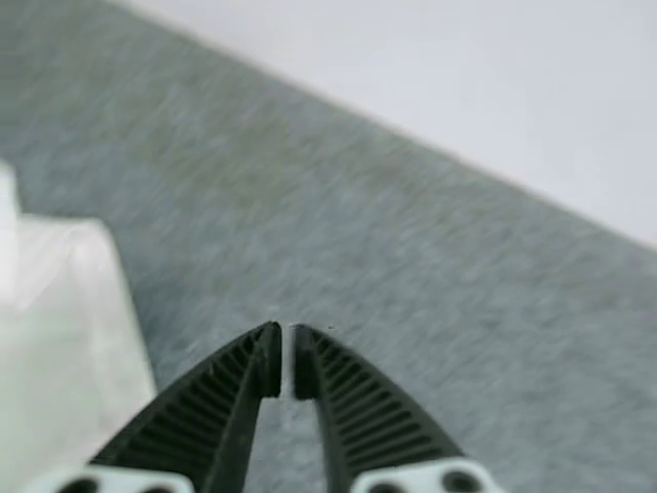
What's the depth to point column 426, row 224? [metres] 0.353 metres.
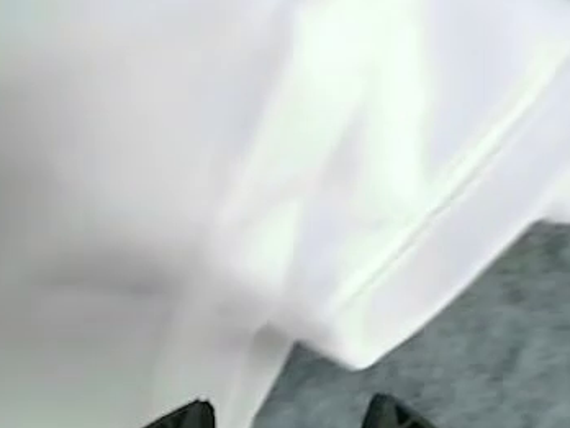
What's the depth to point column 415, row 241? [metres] 0.152 metres.
